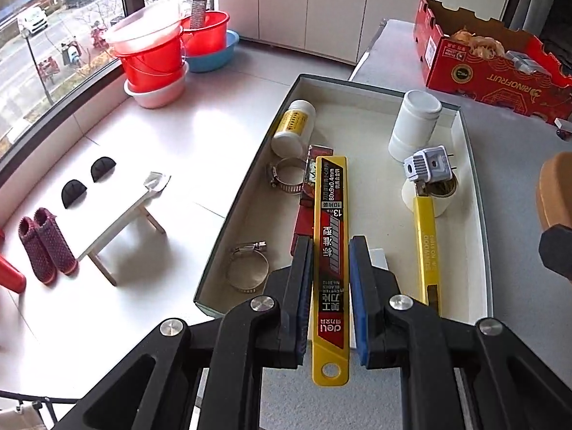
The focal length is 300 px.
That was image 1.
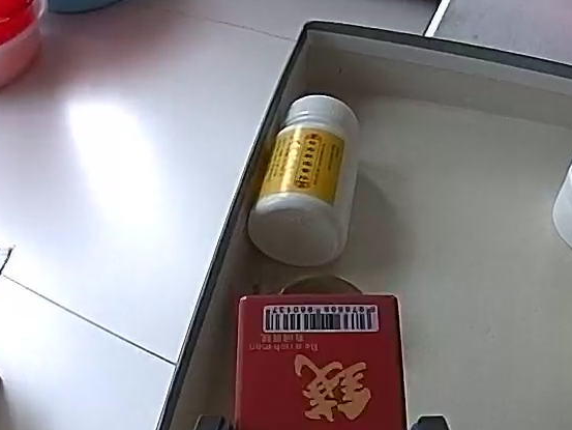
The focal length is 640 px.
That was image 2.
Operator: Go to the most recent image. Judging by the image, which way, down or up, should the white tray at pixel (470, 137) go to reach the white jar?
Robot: Down
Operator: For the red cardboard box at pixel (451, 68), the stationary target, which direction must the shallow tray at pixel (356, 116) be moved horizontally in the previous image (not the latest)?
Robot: Right
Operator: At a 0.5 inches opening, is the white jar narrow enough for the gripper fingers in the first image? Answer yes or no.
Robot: No
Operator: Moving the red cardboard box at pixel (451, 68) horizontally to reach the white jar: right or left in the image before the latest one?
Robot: Left
